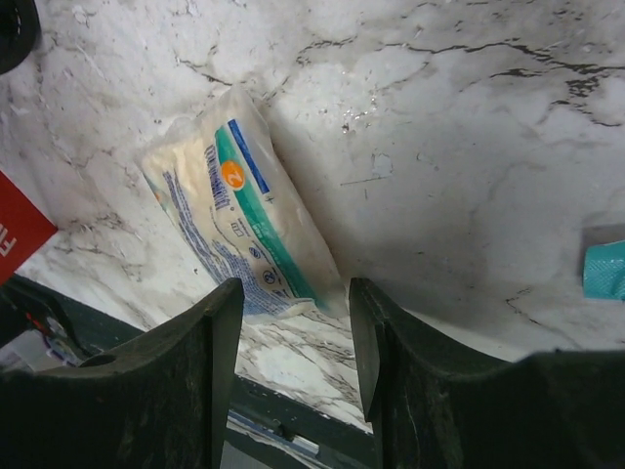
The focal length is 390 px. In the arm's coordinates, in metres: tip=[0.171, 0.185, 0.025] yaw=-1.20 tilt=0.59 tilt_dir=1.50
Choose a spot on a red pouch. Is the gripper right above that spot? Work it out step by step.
Red pouch: at (24, 227)
Where the gripper would land: (296, 283)
Error right in the picture ≈ -0.200 m
Error up in the picture ≈ -0.038 m (as if seen from straight overhead; perspective puts the point's pixel above the landing spot)
Picture right, in the arm's axes = (cos(yaw), sin(yaw)) = (cos(-1.20), sin(-1.20)) = (0.362, -0.932)
Picture up, in the arm's axes = (-sin(yaw), cos(yaw)) = (0.932, 0.362)
Move = error right · picture right + error up · picture up = -0.200 · (0.362, -0.932) + (-0.038) · (0.932, 0.362) = (-0.108, 0.173) m
Target = tip + move = (0.171, 0.185) + (-0.108, 0.173) = (0.063, 0.358) m
Distance to move = √((-0.108)² + 0.173²) = 0.204 m
Lined up (within 0.02 m)? 0.204 ≥ 0.02, so no
